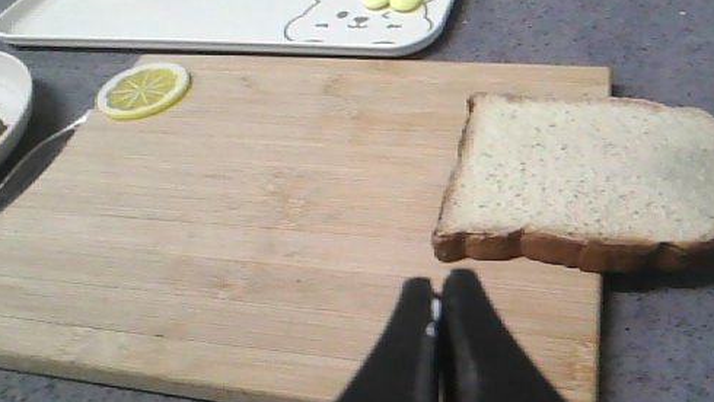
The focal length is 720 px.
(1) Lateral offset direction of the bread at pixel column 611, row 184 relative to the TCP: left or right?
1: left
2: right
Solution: 2: right
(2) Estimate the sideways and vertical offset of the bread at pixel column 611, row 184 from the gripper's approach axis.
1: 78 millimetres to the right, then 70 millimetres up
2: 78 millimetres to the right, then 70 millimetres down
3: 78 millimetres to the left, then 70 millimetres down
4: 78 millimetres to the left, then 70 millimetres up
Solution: 2: 78 millimetres to the right, then 70 millimetres down
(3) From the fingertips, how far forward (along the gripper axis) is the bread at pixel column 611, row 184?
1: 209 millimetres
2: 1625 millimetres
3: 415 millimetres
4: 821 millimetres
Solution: 1: 209 millimetres
